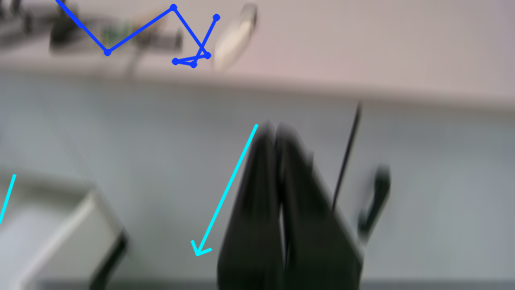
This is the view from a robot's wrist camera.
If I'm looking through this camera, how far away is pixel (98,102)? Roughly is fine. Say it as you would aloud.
thirty-two centimetres
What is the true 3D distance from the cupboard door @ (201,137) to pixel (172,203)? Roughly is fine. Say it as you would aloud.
eighteen centimetres
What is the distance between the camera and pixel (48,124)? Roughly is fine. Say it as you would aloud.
thirty-seven centimetres
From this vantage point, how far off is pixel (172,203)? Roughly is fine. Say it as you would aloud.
forty-five centimetres
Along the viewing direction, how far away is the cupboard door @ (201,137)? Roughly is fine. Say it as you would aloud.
thirty-two centimetres
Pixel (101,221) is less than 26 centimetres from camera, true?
no
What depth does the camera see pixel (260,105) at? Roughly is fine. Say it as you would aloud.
twenty-eight centimetres
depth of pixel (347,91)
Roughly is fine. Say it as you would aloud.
twenty-two centimetres
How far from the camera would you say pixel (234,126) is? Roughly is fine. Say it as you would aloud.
thirty centimetres
